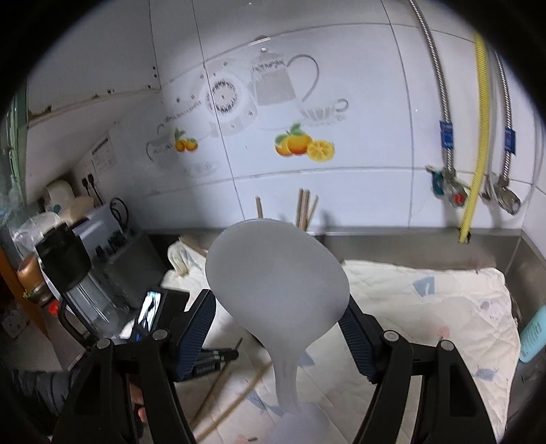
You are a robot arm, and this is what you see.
**Question:** Compare the depth of the translucent white spoon @ [276, 273] and the mat @ [427, 301]; which is closer to the camera? Answer in JSON.
**Answer:** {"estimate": "translucent white spoon"}

**Question:** Report the depth value at the spot at [204, 359]. Give it in inches. A rough figure will do. Answer in JSON.
**Answer:** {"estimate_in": 8}

**Question:** In terms of distance from the camera, by what margin does the spot at [216, 73] exceed the spot at [206, 318] in inches? A rough figure will do. Answer in JSON.
**Answer:** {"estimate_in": 7}

**Question:** From the camera, how far is the spot at [104, 164] in inches? A rough figure will do. Answer in JSON.
**Answer:** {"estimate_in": 20}

